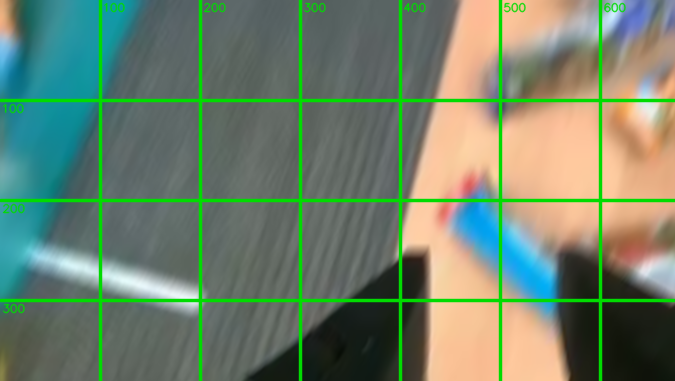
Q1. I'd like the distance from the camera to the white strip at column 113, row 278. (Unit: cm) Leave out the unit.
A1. 35.0

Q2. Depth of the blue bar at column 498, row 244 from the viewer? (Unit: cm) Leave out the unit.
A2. 31.4

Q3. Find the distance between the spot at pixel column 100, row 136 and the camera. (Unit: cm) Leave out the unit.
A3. 36.8

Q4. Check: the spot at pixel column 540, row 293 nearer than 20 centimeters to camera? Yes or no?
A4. no

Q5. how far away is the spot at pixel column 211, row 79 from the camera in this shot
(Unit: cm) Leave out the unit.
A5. 37.1

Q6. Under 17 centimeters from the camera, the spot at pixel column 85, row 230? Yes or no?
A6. no

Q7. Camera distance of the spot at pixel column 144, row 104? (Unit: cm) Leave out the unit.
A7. 37.1

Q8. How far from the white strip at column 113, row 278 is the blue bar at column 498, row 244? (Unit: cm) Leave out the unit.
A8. 20.5

